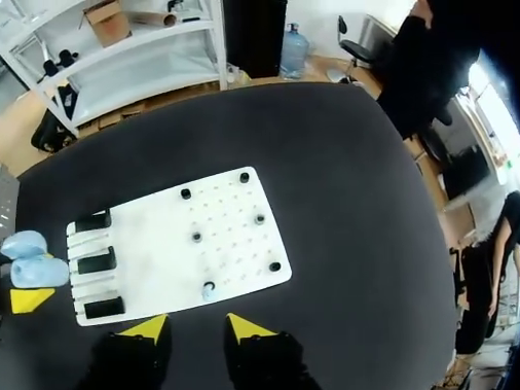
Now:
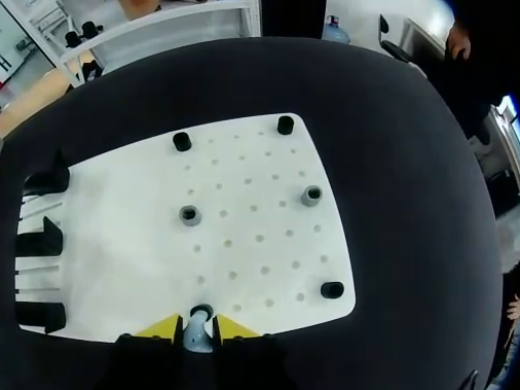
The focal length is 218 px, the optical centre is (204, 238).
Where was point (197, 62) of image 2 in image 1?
[183, 122]
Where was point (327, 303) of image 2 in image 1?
[273, 274]
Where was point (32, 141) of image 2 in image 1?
[56, 184]
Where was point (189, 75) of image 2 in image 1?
[179, 136]
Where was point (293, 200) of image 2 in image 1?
[250, 222]
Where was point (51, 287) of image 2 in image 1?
[109, 290]
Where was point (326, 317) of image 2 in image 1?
[275, 282]
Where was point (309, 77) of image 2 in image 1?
[262, 130]
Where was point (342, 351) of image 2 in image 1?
[290, 300]
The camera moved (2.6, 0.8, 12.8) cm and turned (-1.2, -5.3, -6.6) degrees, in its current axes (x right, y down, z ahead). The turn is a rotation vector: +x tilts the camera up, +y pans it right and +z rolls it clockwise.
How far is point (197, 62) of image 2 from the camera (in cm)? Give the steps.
Same point in image 1: (183, 122)
Lens distortion: too large to triangulate
Depth ≈ 19.5 cm
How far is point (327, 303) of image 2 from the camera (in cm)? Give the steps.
Same point in image 1: (273, 274)
Lens distortion: too large to triangulate
Depth ≈ 11.8 cm
